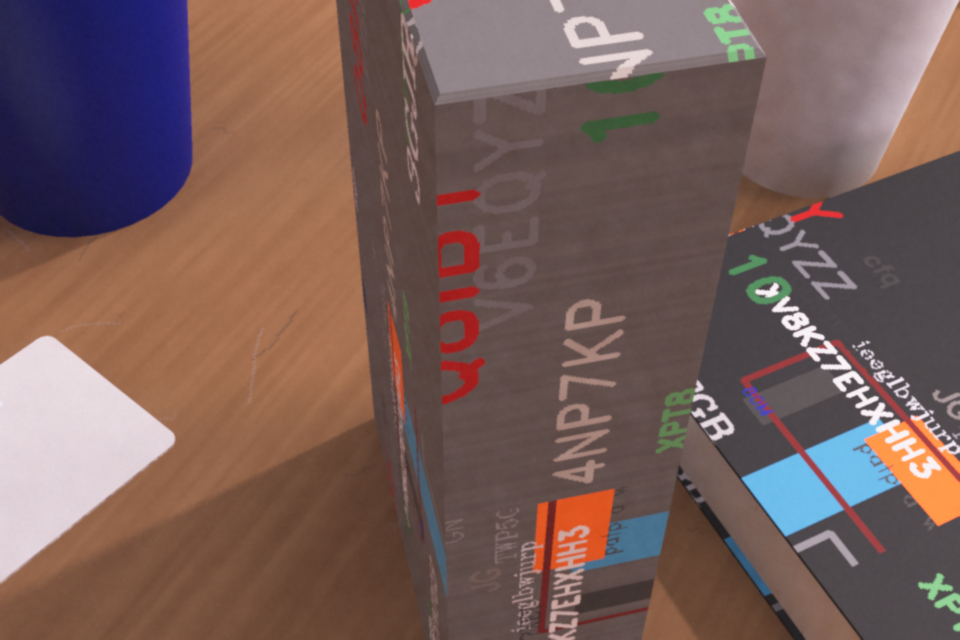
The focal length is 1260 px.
In the depth comparison of the spot at pixel x=701, y=242 and the spot at pixel x=234, y=567, the closer one is the spot at pixel x=701, y=242.
Measured from the camera, the spot at pixel x=494, y=282 is 159 mm away.
The camera depth at the spot at pixel x=150, y=407 is 322 mm.
Measured from the camera, the spot at pixel x=142, y=510 is 302 mm away.
A string stretched from the spot at pixel x=142, y=510 to the spot at pixel x=494, y=282 would measure 172 mm.
